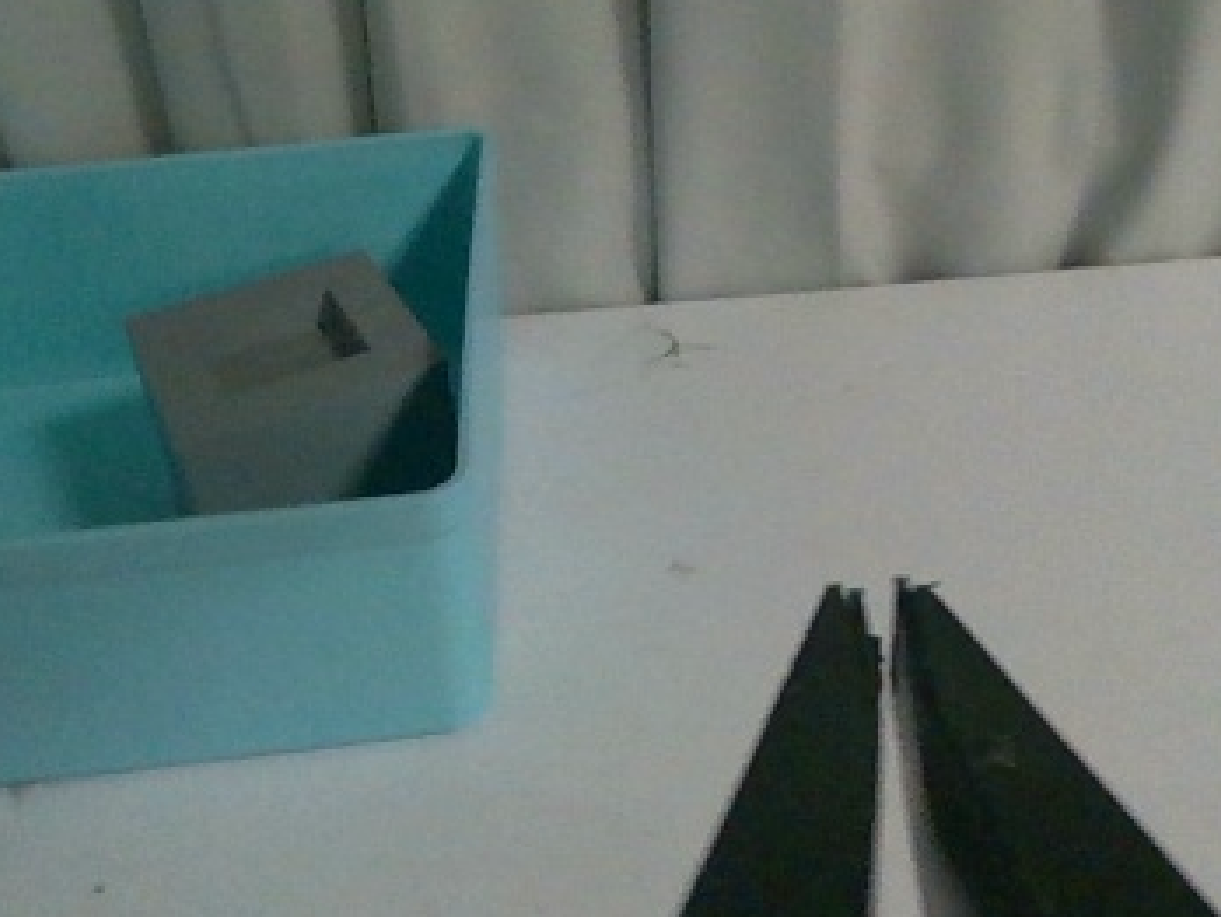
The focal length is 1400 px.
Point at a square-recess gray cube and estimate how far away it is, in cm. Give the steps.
Pixel: (299, 390)
Endpoints: (166, 435), (437, 353)
Apparent size = √((437 - 166)² + (435 - 353)²) = 283 px
Actual size ≈ 8.8 cm
Depth = focal length × actual size / apparent size = 1400 × 8.8 / 283 = 43.5 cm
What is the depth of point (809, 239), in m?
0.631
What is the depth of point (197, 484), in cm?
43.5
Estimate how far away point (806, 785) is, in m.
0.077
